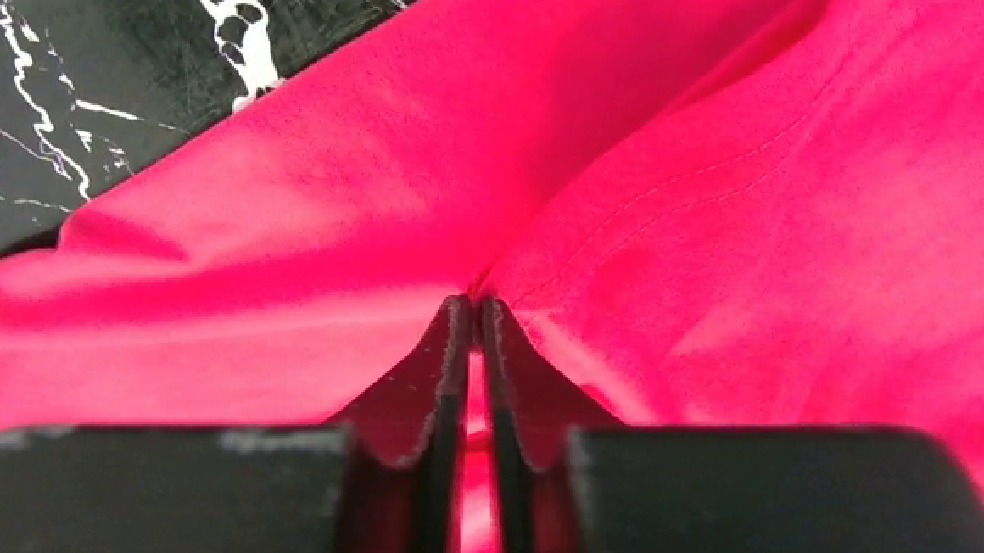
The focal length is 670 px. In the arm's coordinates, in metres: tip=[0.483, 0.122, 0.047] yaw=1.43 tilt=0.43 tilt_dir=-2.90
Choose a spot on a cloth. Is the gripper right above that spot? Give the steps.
Cloth: at (703, 126)
Where the gripper would land: (485, 278)
Offset right in the picture ≈ 0.047 m
Offset up in the picture ≈ 0.039 m
Picture right, in the arm's axes = (cos(yaw), sin(yaw)) = (cos(1.43), sin(1.43)) = (0.140, 0.990)
Picture up, in the arm's axes = (-sin(yaw), cos(yaw)) = (-0.990, 0.140)
Move = offset right × picture right + offset up × picture up = 0.047 × (0.140, 0.990) + 0.039 × (-0.990, 0.140) = (-0.032, 0.052) m
Goal = tip + move = (0.483, 0.122) + (-0.032, 0.052) = (0.451, 0.174) m
Distance to move = √((-0.032)² + 0.052²) = 0.061 m
Lined up (within 0.02 m)? 0.061 ≥ 0.02, so no
